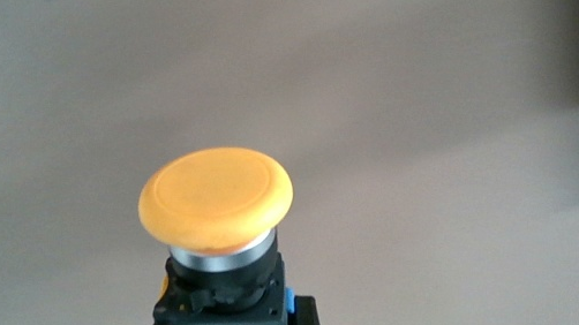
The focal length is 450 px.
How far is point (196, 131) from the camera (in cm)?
21.9
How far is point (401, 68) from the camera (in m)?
0.20
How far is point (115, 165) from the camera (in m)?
0.23
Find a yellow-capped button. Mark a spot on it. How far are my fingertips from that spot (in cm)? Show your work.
Where the fingertips would meet: at (240, 321), depth ~ 16.4 cm
Yellow-capped button: at (215, 198), depth ~ 10.4 cm
Ahead = object depth - fingertip depth = 10.4 - 16.4 = -6.0 cm
Right of the fingertips ~ -0.2 cm
Down from the fingertips ~ -5.2 cm
Total distance = sqrt(ahead**2 + right**2 + down**2) = sqrt((-6.0)**2 + (-0.2)**2 + (-5.2)**2) = 7.9 cm
